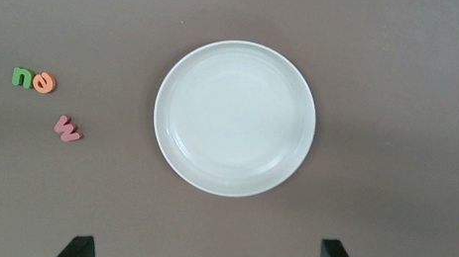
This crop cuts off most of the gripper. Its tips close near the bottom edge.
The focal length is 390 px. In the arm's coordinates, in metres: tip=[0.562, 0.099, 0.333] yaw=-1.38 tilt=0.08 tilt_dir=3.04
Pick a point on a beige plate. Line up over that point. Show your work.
Beige plate: at (234, 118)
Going straight down, the gripper lands at: (231, 105)
Error right in the image ~ 0.003 m
Error up in the image ~ -0.016 m
Image right, in the arm's axes = (cos(yaw), sin(yaw)) = (cos(-1.38), sin(-1.38)) = (0.190, -0.982)
Image up, in the arm's axes = (-sin(yaw), cos(yaw)) = (0.982, 0.190)
Move = error right * image right + error up * image up = 0.003 * (0.190, -0.982) + (-0.016) * (0.982, 0.190) = (-0.015, -0.006) m
Goal = tip + move = (0.562, 0.099) + (-0.015, -0.006) = (0.547, 0.093) m
Distance to move = sqrt((-0.015)**2 + (-0.006)**2) = 0.016 m
Lined up before moving (within 0.02 m)? 0.016 < 0.02, so yes
